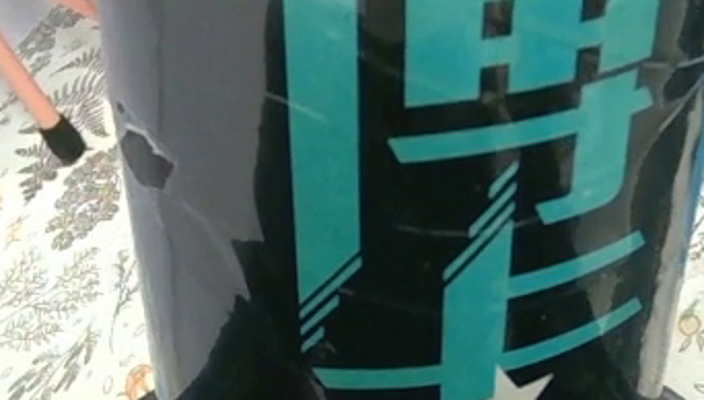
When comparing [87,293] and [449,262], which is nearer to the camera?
[449,262]

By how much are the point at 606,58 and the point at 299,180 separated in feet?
0.085

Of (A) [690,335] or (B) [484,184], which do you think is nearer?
(B) [484,184]

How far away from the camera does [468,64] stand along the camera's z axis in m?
0.066

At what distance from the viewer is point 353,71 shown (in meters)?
0.067

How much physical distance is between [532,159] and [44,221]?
507mm

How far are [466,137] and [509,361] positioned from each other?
22mm

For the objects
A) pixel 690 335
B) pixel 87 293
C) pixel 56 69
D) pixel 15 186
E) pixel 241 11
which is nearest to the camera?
pixel 241 11

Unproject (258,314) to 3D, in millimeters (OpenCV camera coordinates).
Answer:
(-8, 10, 78)

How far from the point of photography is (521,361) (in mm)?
78

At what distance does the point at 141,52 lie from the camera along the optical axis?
2.98 inches

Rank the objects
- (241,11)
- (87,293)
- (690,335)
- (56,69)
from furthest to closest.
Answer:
(56,69)
(87,293)
(690,335)
(241,11)

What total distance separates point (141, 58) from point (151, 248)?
0.019 m

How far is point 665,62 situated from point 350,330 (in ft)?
0.114

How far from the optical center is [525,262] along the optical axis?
74 millimetres

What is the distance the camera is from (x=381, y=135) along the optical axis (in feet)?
0.225

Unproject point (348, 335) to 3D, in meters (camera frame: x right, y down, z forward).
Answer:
(0.000, 0.012, 0.076)

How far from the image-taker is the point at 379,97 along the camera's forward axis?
0.222ft

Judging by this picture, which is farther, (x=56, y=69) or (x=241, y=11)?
(x=56, y=69)

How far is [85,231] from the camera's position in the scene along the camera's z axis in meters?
0.516

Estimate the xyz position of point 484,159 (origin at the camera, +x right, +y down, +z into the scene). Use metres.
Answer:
(0.011, -0.003, 0.069)

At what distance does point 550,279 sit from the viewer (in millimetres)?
75
